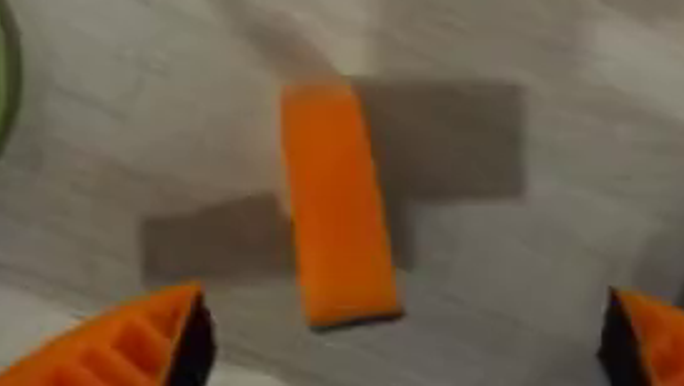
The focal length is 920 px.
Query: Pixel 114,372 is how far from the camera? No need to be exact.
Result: Approximately 17 centimetres.
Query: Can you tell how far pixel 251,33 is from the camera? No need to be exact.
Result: Approximately 22 centimetres.
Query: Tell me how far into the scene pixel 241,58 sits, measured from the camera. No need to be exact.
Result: Approximately 22 centimetres.
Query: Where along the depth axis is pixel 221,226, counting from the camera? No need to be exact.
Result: Approximately 23 centimetres.
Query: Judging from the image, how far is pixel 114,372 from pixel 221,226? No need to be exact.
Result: Approximately 6 centimetres.
